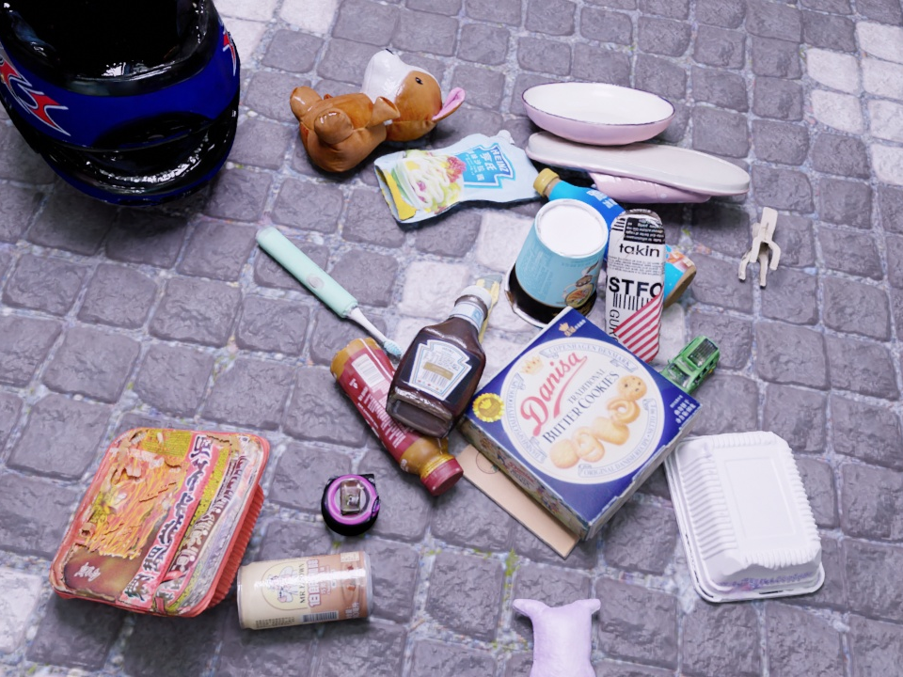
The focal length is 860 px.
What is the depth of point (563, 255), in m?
0.89
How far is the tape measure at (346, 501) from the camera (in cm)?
82.9
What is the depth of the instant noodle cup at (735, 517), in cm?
86.4
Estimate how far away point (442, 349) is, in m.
0.86
